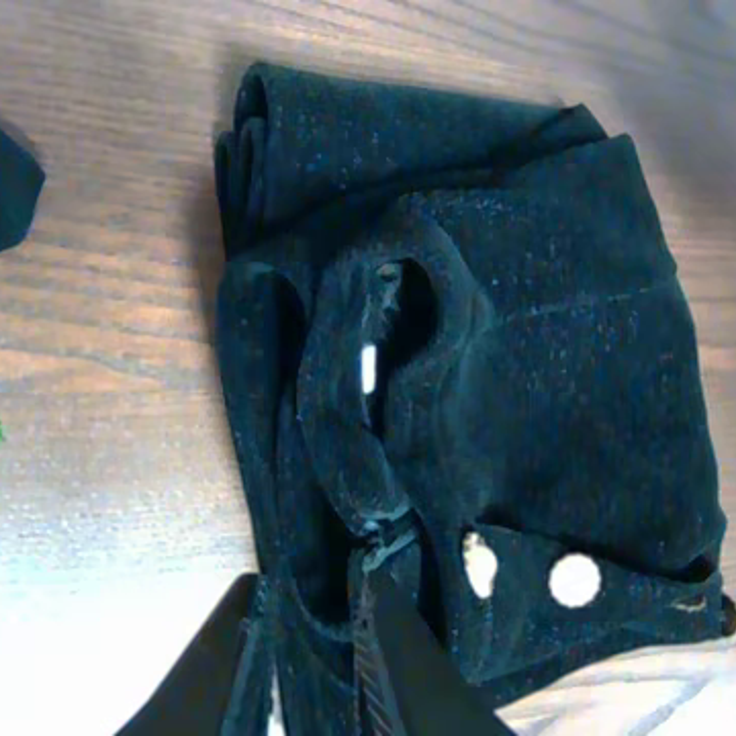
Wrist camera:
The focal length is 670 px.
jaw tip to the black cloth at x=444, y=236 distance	18.8 centimeters
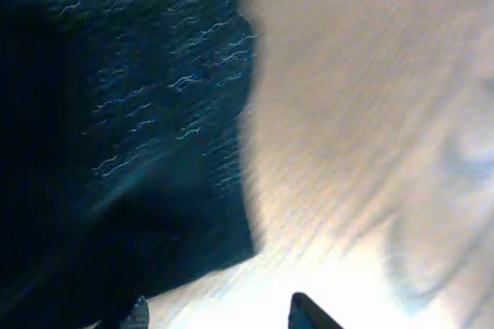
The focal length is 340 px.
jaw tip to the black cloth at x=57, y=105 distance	17.7 centimeters
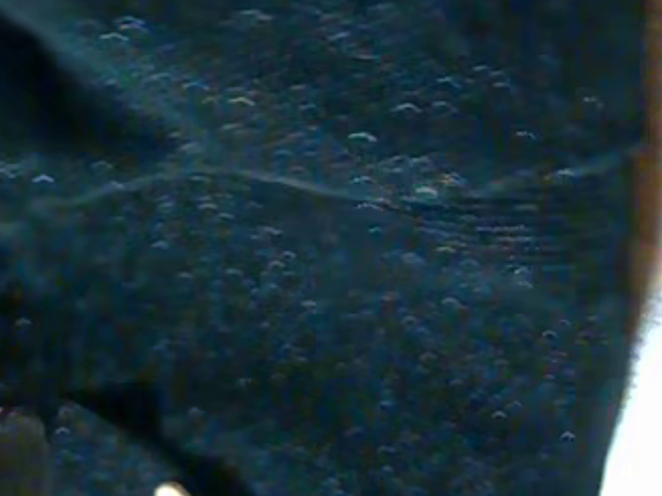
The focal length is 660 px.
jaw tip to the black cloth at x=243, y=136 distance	11.9 centimeters
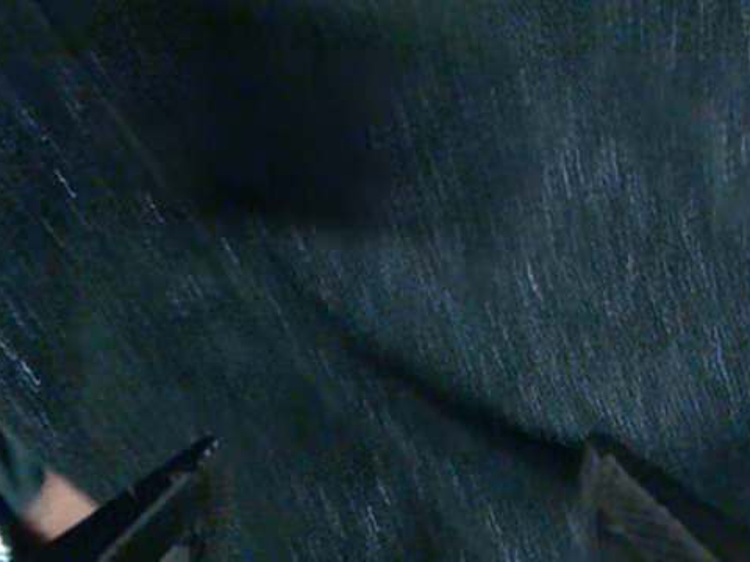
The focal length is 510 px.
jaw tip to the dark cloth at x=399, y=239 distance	13.3 centimeters
